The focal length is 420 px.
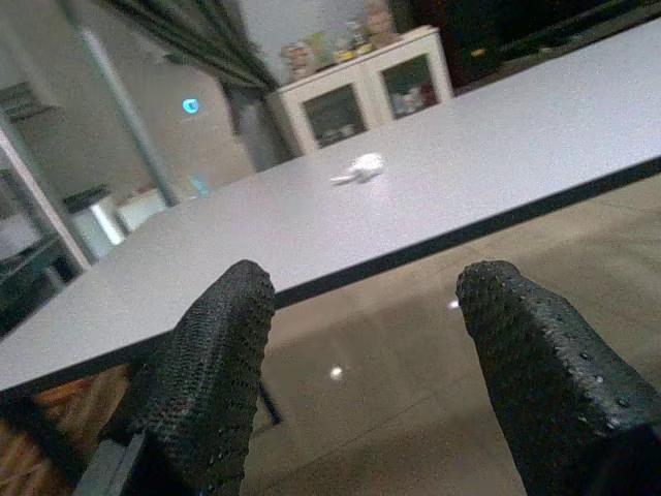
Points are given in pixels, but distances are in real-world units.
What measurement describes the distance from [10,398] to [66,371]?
0.233ft

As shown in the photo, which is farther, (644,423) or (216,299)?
(216,299)

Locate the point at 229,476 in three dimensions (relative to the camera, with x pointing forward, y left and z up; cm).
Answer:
(6.9, 1.7, -3.8)

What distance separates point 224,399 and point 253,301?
25 millimetres

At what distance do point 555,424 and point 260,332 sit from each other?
5.7cm

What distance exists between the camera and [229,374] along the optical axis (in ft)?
0.23

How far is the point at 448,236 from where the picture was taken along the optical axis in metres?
0.36

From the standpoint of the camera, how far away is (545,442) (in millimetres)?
67

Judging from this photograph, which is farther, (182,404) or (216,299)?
(216,299)

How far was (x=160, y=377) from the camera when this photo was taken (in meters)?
0.06

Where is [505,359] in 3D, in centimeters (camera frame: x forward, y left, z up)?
(8.2, -3.4, -2.2)

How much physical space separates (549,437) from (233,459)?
0.05 meters

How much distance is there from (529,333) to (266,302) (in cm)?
5.6

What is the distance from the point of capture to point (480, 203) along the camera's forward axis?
38.0 cm

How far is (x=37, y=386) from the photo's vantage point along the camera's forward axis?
0.40m

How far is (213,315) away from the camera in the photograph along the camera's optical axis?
0.243 feet

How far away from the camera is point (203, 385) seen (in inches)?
2.43

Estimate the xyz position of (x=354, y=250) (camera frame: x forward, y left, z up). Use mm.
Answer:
(384, -18, -2)

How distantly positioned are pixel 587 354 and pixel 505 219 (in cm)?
31.5

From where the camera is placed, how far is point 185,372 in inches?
2.48
